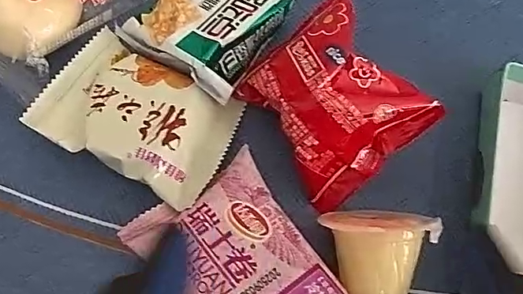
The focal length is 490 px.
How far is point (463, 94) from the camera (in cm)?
24.2
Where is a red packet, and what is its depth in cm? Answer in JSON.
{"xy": [341, 102], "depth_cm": 18.7}
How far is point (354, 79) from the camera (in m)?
0.194
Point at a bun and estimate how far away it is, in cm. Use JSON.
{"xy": [27, 6], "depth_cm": 18.2}
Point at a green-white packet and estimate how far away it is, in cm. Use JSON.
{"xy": [219, 23], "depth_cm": 21.0}
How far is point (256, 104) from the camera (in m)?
0.224
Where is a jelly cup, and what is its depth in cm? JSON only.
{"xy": [379, 256], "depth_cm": 17.4}
